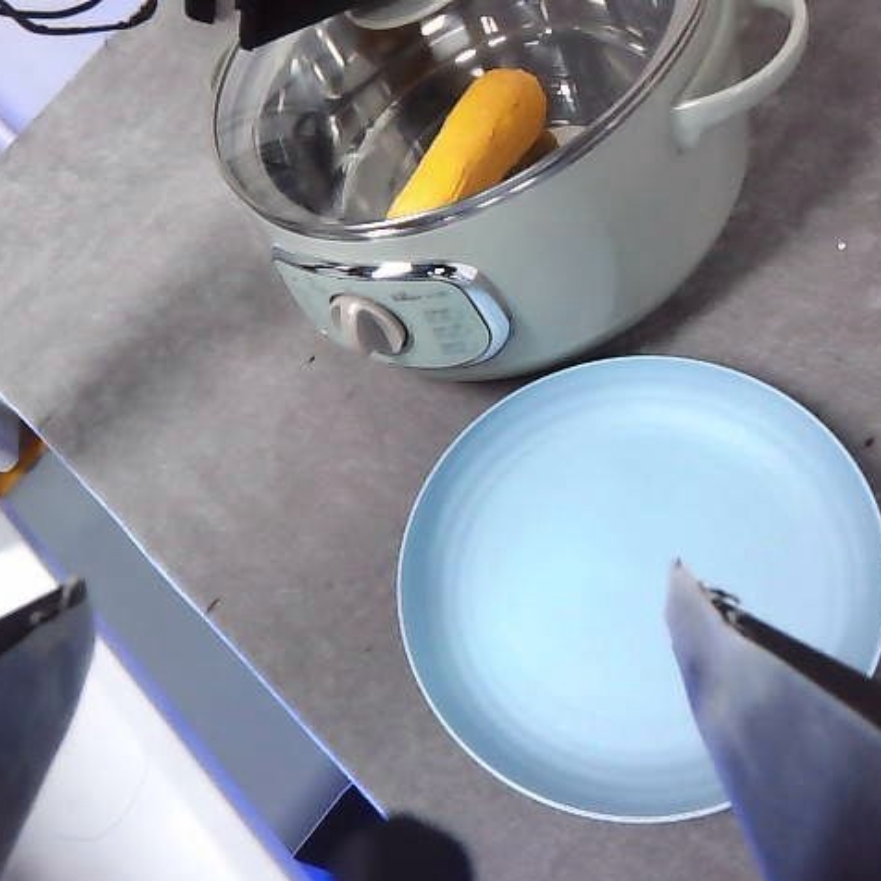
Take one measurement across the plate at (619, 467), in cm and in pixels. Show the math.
Real size ≈ 19.9 cm
Edge pixels: (459, 743), (812, 416)
Size in pixels = sqrt((812 - 459)^2 + (743 - 416)^2) = 481 px
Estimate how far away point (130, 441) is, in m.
0.538
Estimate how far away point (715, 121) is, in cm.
32.4
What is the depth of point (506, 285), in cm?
35.6
